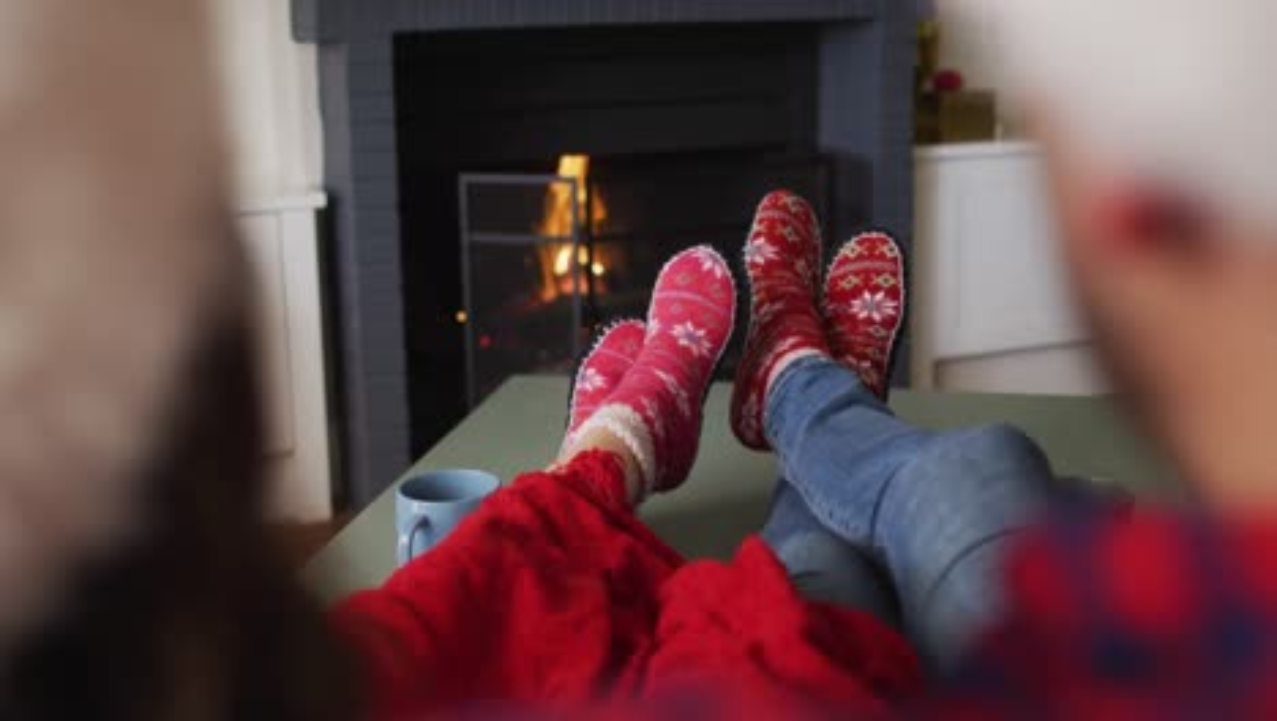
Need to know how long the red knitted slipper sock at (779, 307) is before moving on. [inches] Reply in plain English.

The estimated length of the red knitted slipper sock at (779, 307) is 11.8in.

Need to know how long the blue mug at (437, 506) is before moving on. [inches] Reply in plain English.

The estimated length of the blue mug at (437, 506) is 4.0in.

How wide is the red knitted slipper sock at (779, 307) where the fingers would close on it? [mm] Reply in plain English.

To grasp the red knitted slipper sock at (779, 307), the gripper must open about 83mm.

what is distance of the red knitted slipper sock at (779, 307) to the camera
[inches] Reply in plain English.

The red knitted slipper sock at (779, 307) sits 100.5in from the camera.

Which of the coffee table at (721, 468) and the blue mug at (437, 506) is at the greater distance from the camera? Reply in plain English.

Ranking the coffee table at (721, 468) and the blue mug at (437, 506) by depth, the farther comes out as the coffee table.

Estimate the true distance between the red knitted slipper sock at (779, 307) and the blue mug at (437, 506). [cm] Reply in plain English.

distance from the red knitted slipper sock at (779, 307) to the blue mug at (437, 506) is roughly 75.9cm

